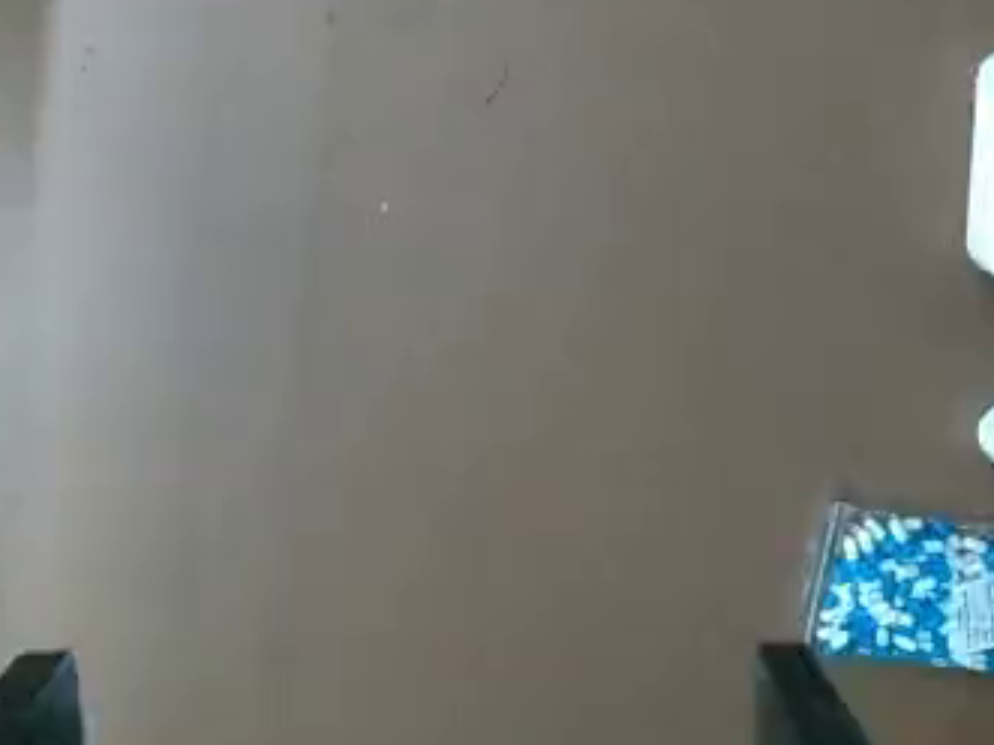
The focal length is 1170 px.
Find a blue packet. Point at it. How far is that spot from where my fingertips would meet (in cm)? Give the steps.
Where the fingertips would meet: pixel (426, 659), depth ≈ 15.6 cm
Blue packet: pixel (923, 590), depth ≈ 61.0 cm
Ahead = object depth - fingertip depth = 61.0 - 15.6 = 45.4 cm
Right of the fingertips ≈ 23.7 cm
Down from the fingertips ≈ 12.4 cm
Total distance = √(ahead² + right² + down²) = √(45.4² + 23.7² + 12.4²) = 52.7 cm
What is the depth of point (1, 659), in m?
0.62
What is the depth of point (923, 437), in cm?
60.0
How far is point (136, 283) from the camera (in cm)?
57.4
